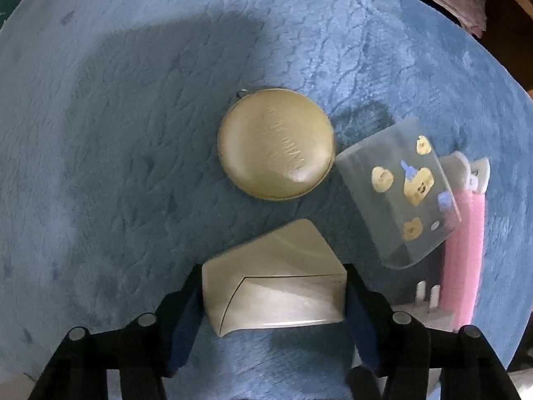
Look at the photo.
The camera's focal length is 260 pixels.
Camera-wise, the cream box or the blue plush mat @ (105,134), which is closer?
the cream box

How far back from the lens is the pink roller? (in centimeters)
11 centimetres

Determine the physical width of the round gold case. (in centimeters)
5 centimetres

